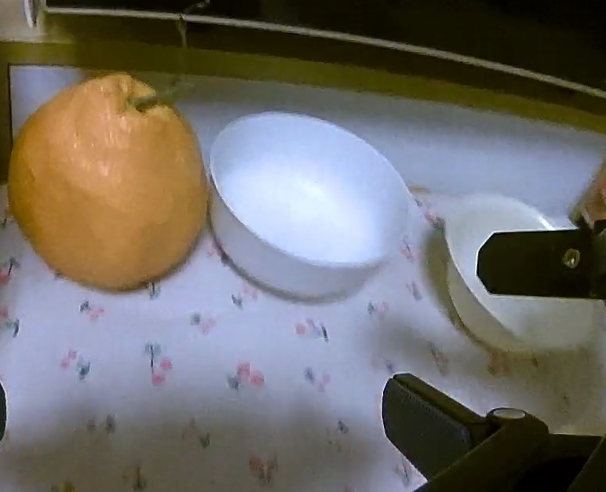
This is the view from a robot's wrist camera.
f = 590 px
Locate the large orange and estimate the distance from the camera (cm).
[108, 183], 22 centimetres

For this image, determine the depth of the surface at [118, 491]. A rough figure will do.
21 centimetres

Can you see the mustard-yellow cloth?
no

